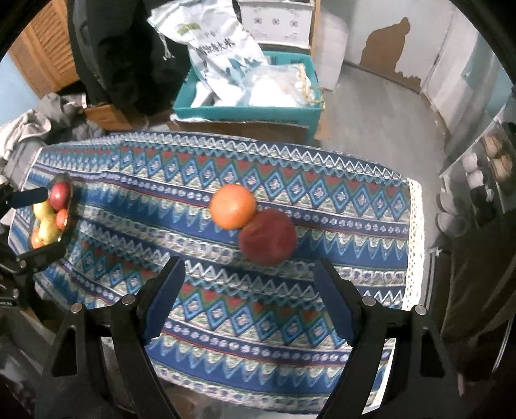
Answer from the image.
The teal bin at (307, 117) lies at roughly 15.7 in from the camera.
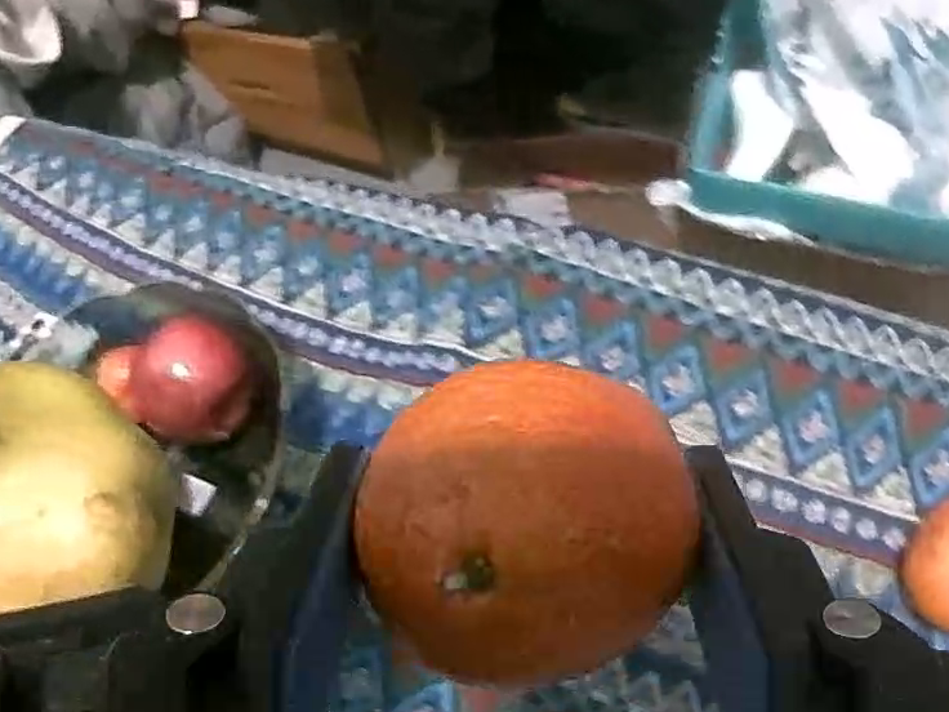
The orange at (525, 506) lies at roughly 3.4 in from the camera.
